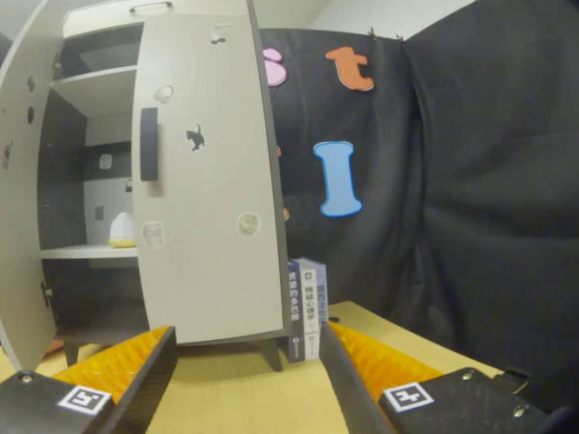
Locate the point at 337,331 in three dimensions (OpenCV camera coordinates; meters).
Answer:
(0.027, 0.067, 0.134)

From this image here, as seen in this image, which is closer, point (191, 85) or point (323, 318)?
point (191, 85)

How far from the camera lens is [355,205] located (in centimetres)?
106.2

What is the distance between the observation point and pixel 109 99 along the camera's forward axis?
0.58 m

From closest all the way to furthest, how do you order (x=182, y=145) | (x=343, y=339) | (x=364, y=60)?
1. (x=343, y=339)
2. (x=182, y=145)
3. (x=364, y=60)

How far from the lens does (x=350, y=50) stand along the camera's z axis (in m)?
1.06

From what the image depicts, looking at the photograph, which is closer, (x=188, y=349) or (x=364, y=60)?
(x=188, y=349)

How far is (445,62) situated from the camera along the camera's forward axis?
900 mm

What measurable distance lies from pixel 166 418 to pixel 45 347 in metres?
0.26

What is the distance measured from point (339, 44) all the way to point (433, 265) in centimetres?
120.6

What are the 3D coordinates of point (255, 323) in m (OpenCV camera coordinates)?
(-0.062, 0.246, 0.527)

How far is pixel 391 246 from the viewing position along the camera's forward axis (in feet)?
3.72

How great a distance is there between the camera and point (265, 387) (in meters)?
0.45

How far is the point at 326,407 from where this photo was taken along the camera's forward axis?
1.223 ft

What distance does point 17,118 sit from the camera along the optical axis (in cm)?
28.2

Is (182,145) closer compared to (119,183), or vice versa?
(182,145)

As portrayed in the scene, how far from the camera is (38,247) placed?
0.36 meters

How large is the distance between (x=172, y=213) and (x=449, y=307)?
3.792 ft

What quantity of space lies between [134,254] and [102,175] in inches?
15.91

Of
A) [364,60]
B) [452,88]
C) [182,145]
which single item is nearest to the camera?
[182,145]

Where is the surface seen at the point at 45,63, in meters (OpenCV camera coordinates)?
(-0.500, -0.383, 0.331)

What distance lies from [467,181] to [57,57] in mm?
1376

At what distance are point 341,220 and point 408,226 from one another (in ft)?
1.11
